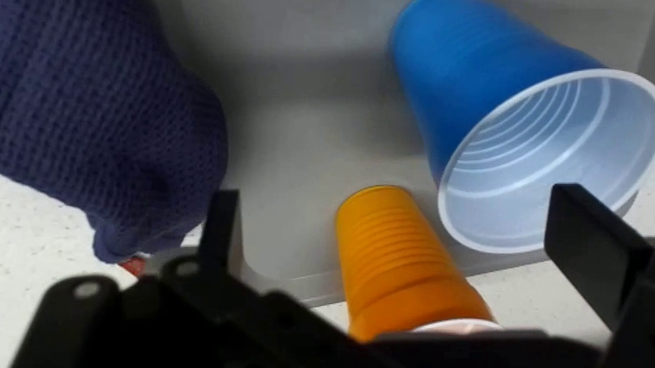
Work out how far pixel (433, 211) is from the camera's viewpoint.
Pixel (433, 211) sits about 41.8 centimetres away.

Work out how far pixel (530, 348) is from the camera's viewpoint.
Pixel (530, 348) sits about 9.5 centimetres away.

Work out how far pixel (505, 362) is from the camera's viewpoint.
Pixel (505, 362) sits about 9.2 centimetres away.

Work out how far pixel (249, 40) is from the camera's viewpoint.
Pixel (249, 40) sits about 29.5 centimetres away.

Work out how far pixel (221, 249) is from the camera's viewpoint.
Pixel (221, 249) sits about 12.4 centimetres away.

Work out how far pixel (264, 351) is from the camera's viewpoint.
Pixel (264, 351) sits about 8.8 centimetres away.

